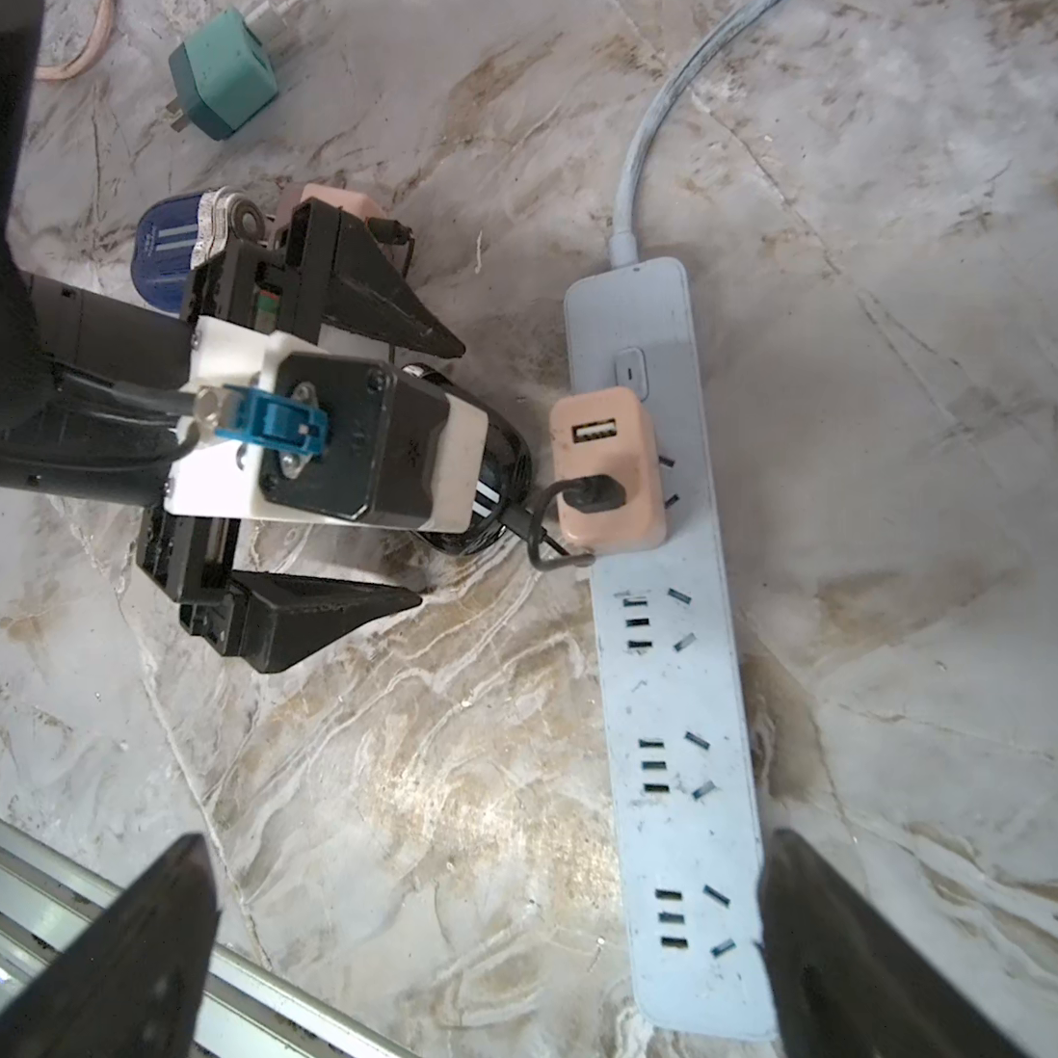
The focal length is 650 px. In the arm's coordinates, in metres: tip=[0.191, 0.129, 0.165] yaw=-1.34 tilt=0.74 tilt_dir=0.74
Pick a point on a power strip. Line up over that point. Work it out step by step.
Power strip: pixel (669, 727)
Where the gripper would land: (650, 733)
Offset right in the image ~ 0.006 m
Offset up in the image ~ 0.002 m
Image right, in the arm's axes = (cos(yaw), sin(yaw)) = (cos(-1.34), sin(-1.34)) = (0.229, -0.973)
Image up, in the arm's axes = (-sin(yaw), cos(yaw)) = (0.973, 0.229)
Move = offset right * image right + offset up * image up = 0.006 * (0.229, -0.973) + 0.002 * (0.973, 0.229) = (0.003, -0.005) m
Goal = tip + move = (0.191, 0.129) + (0.003, -0.005) = (0.194, 0.124) m
Length of the move = sqrt(0.003**2 + (-0.005)**2) = 0.006 m
Already lined up (within 0.02 m)? 0.006 < 0.02, so yes
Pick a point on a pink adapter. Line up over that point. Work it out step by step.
Pink adapter: pixel (608, 464)
Where the gripper would land: (650, 733)
Offset right in the image ~ 0.000 m
Offset up in the image ~ 0.072 m
Image right, in the arm's axes = (cos(yaw), sin(yaw)) = (cos(-1.34), sin(-1.34)) = (0.229, -0.973)
Image up, in the arm's axes = (-sin(yaw), cos(yaw)) = (0.973, 0.229)
Move = offset right * image right + offset up * image up = 0.000 * (0.229, -0.973) + 0.072 * (0.973, 0.229) = (0.070, 0.016) m
Goal = tip + move = (0.191, 0.129) + (0.070, 0.016) = (0.261, 0.145) m
Length of the move = sqrt(0.070**2 + 0.016**2) = 0.072 m
Already lined up (within 0.02 m)? 0.072 >= 0.02, so no
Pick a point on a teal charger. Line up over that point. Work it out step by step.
Teal charger: pixel (224, 72)
Where the gripper would land: (650, 733)
Offset right in the image ~ -0.199 m
Offset up in the image ~ 0.284 m
Image right, in the arm's axes = (cos(yaw), sin(yaw)) = (cos(-1.34), sin(-1.34)) = (0.229, -0.973)
Image up, in the arm's axes = (-sin(yaw), cos(yaw)) = (0.973, 0.229)
Move = offset right * image right + offset up * image up = -0.199 * (0.229, -0.973) + 0.284 * (0.973, 0.229) = (0.231, 0.259) m
Goal = tip + move = (0.191, 0.129) + (0.231, 0.259) = (0.422, 0.388) m
Length of the move = sqrt(0.231**2 + 0.259**2) = 0.347 m
Already lined up (within 0.02 m)? 0.347 >= 0.02, so no
